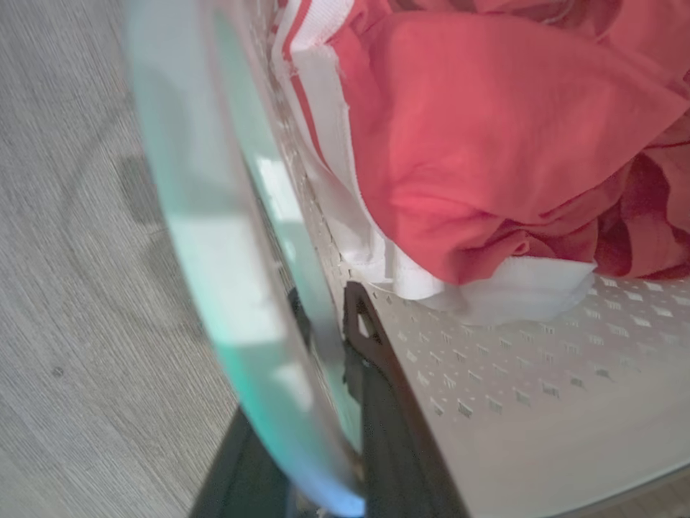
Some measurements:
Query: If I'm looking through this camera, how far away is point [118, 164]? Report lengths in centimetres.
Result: It's about 23.8 cm away.
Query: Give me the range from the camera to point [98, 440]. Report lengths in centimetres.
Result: Estimated at 31.4 cm.
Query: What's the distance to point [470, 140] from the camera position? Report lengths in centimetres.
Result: 12.9 cm, roughly.
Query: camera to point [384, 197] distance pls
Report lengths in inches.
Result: The camera is 5.1 in from point [384, 197].
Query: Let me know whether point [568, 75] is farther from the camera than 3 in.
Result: Yes
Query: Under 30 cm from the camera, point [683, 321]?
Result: Yes
